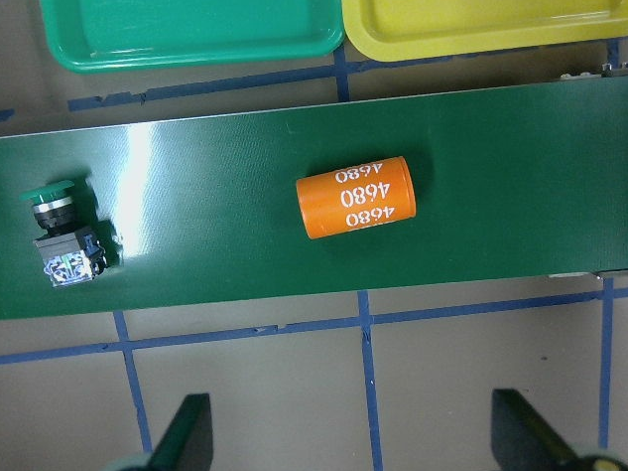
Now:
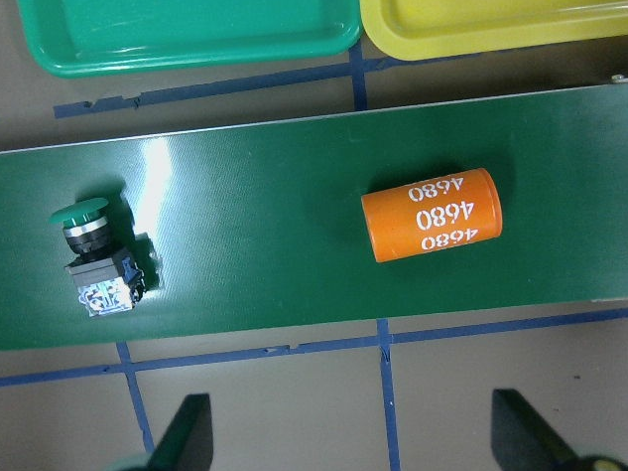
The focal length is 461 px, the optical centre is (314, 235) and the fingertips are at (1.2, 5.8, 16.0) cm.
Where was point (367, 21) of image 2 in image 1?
[349, 27]
